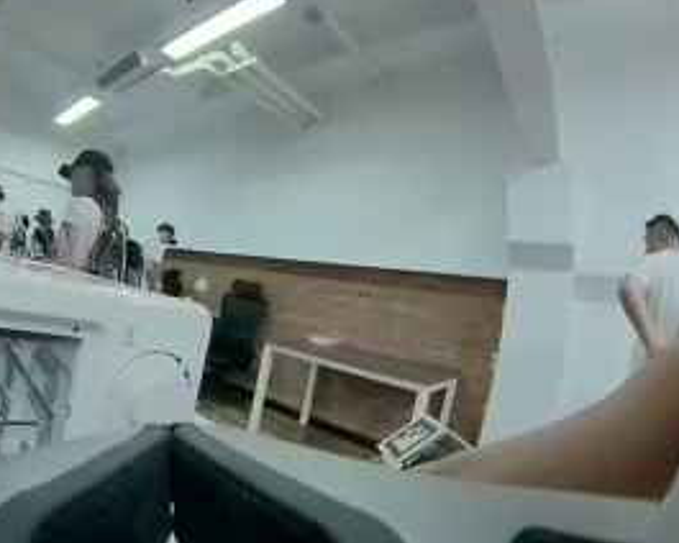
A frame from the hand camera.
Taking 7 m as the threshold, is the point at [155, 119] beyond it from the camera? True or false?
false
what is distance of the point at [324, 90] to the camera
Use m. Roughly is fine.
3.8
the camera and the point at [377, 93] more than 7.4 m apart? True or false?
false
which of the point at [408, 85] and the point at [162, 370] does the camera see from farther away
point at [408, 85]
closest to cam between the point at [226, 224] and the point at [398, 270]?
point at [398, 270]
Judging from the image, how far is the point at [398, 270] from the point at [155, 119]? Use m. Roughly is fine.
3.9
